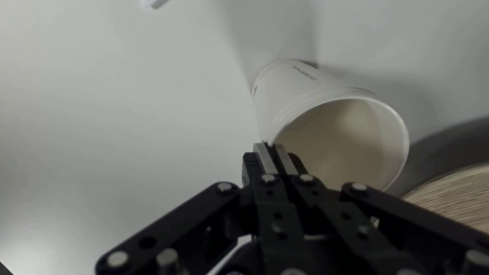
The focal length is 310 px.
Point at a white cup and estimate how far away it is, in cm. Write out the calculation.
Pixel: (334, 141)
Edges: (260, 74), (398, 174)
Size in pixels = √((398 − 260)² + (174 − 74)²) = 170 px
Physical size ≈ 11.6 cm
Depth = focal length × physical size / size in pixels = 310 × 11.6 / 170 = 21.2 cm
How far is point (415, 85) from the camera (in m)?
0.25
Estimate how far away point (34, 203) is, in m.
0.34
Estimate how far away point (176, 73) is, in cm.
25.2
